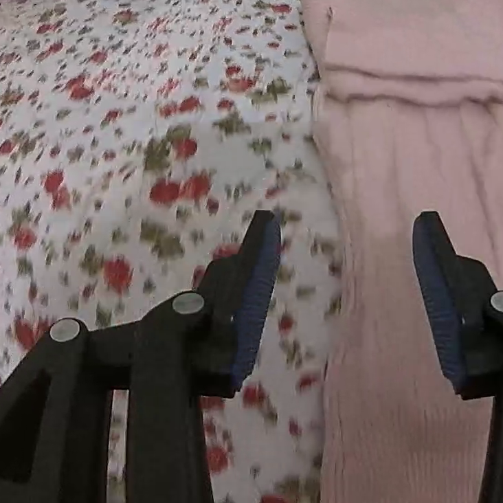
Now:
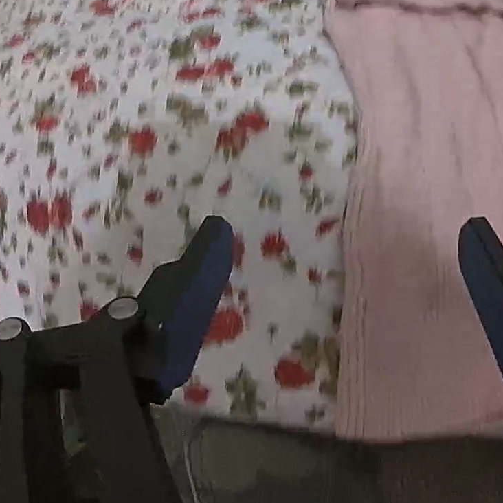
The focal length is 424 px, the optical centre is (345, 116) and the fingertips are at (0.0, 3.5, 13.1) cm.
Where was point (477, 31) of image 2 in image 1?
[485, 130]
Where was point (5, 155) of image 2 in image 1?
out of view
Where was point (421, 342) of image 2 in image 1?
[399, 488]
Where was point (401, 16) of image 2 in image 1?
[400, 115]
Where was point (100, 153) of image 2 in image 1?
[77, 282]
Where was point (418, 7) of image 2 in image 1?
[419, 103]
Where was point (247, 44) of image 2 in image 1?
[226, 153]
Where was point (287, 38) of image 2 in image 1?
[270, 146]
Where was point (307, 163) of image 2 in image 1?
[287, 313]
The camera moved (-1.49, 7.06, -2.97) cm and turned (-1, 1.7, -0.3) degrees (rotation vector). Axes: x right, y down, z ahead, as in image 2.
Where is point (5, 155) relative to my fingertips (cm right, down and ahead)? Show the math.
In image 1: out of view, so can't triangulate
Estimated depth ≈ 22.0 cm
Right of the camera ≈ -23.4 cm
Down from the camera ≈ 2.7 cm
Offset = (right, down, depth) - fingertips = (-23.4, 2.7, 22.0) - (0.0, 3.5, 13.1) = (-23.4, -0.8, 8.9) cm
Is that point where the fingertips would close? no
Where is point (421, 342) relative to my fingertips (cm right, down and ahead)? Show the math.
In image 1: (399, 488)
Lens distortion: too large to triangulate
Estimated depth ≈ 17.6 cm
Right of the camera ≈ 3.6 cm
Down from the camera ≈ 10.6 cm
Offset = (right, down, depth) - fingertips = (3.6, 10.6, 17.6) - (0.0, 3.5, 13.1) = (3.6, 7.1, 4.5) cm
Is that point where the fingertips would close? no
